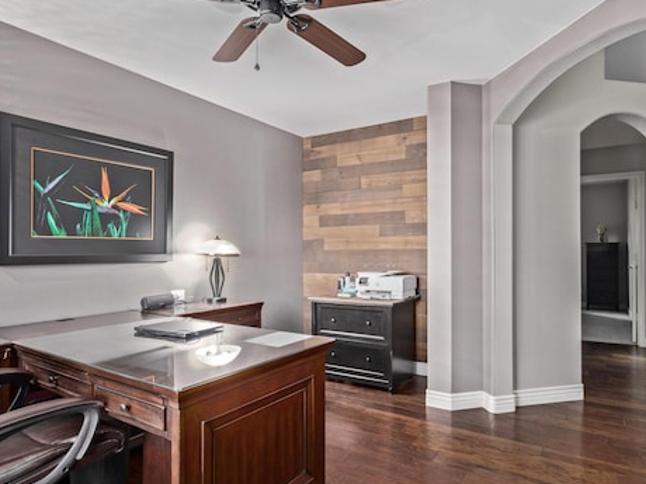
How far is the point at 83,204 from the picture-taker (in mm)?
2925

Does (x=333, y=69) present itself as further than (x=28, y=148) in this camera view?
Yes

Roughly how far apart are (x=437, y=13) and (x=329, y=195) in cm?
263

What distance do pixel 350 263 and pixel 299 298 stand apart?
779 mm

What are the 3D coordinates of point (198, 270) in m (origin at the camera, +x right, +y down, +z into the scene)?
(-1.08, 0.25, 3.76)

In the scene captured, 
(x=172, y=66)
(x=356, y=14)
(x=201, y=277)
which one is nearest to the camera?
(x=356, y=14)

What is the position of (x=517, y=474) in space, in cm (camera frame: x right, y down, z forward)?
(109, 130, 231)

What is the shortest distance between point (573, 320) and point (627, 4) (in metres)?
2.37

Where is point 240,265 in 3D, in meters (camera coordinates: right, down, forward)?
(-0.80, 0.24, 4.21)

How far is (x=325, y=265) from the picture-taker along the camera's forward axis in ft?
16.0

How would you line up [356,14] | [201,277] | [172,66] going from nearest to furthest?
[356,14]
[172,66]
[201,277]

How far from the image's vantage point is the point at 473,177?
3.40 m

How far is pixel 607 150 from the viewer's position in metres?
5.72

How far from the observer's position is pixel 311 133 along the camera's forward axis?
4913 mm

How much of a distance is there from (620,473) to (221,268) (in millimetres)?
3220

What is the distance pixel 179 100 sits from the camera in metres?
3.58

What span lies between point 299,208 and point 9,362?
10.9 feet

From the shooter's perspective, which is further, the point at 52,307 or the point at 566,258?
the point at 566,258

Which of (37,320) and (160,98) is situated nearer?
(37,320)

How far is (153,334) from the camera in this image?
212 cm

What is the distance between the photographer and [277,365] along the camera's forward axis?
5.68ft

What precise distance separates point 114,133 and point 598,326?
6343 mm

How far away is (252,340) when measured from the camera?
202 centimetres
